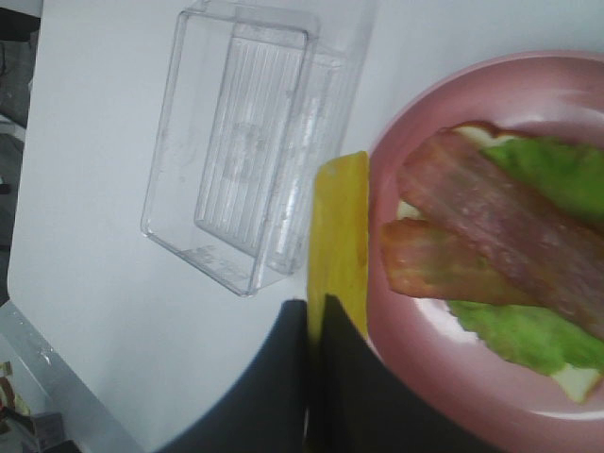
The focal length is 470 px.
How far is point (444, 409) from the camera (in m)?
0.270
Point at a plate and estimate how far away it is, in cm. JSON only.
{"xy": [544, 93], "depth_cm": 24.8}
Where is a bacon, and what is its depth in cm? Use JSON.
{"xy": [548, 255], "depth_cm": 22.6}
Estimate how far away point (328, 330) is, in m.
0.098
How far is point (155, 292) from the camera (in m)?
0.472
